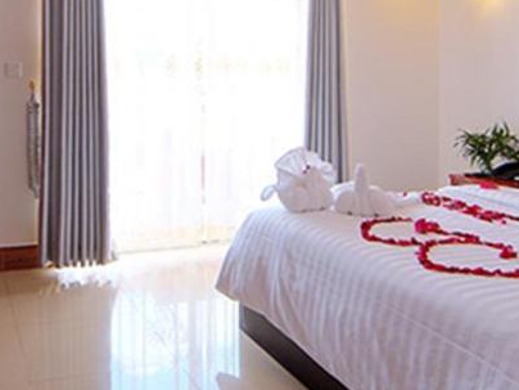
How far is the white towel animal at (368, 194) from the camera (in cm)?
329.3
